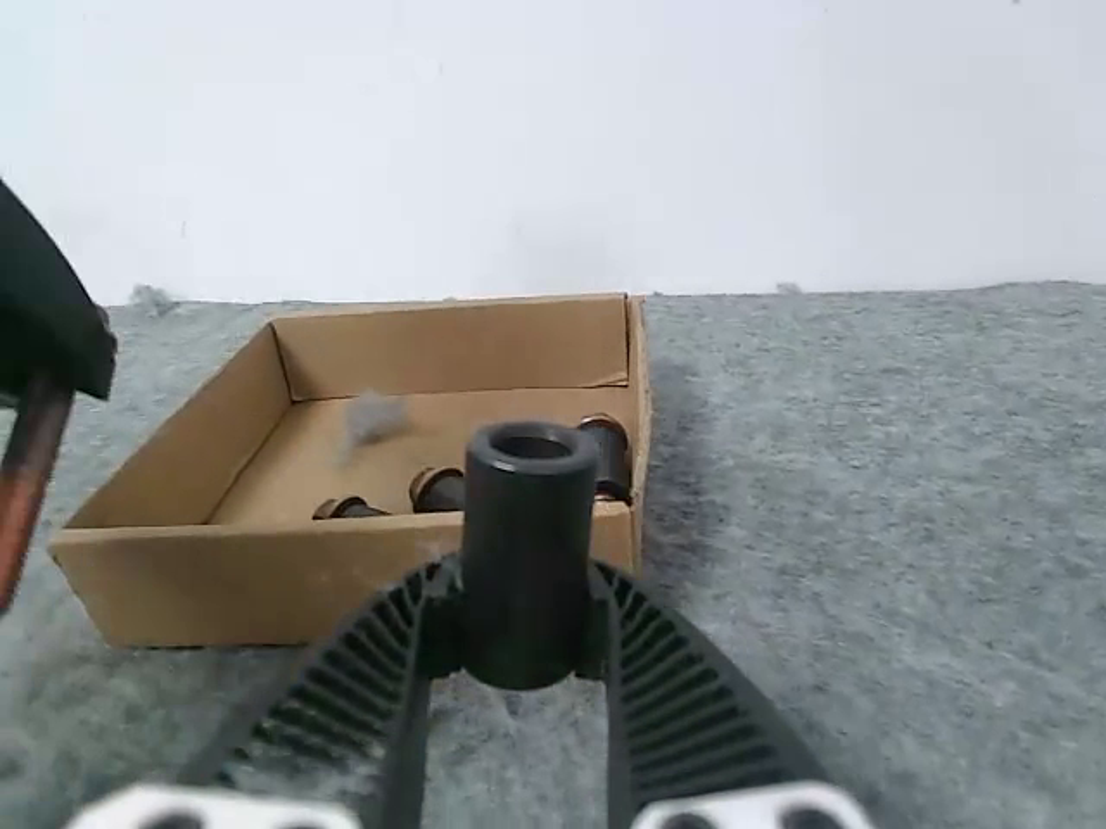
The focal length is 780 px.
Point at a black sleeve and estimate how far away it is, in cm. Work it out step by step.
Position in the image: (527, 553)
Edge pixels: (519, 690), (534, 421)
Size in the image = √((534 - 519)² + (690 - 421)²) = 269 px
Physical size ≈ 3.9 cm
Distance = focal length × physical size / size in the image = 780 × 3.9 / 269 = 11.3 cm
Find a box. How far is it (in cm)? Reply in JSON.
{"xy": [344, 570], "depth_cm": 20.4}
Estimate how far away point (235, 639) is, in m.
0.220
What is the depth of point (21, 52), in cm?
46.8
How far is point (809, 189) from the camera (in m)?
0.389
